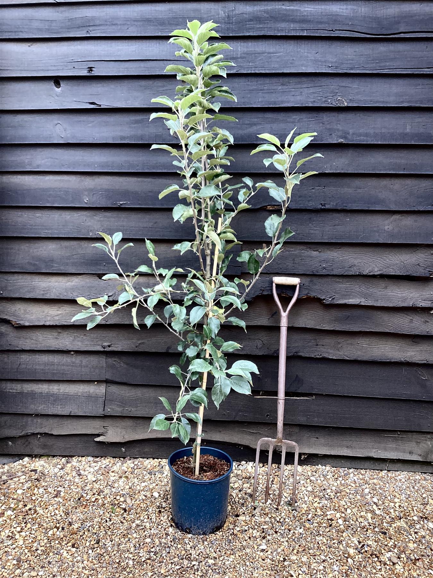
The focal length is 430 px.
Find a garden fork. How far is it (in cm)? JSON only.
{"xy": [280, 400], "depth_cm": 192.6}
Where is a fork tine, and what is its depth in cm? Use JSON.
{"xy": [256, 470], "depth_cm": 186.0}
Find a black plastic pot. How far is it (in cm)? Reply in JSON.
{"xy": [199, 496], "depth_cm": 169.6}
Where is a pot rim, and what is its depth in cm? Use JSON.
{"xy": [202, 452], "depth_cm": 191.3}
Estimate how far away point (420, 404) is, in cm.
213.3
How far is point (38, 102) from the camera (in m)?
2.084
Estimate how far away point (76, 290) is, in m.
2.143
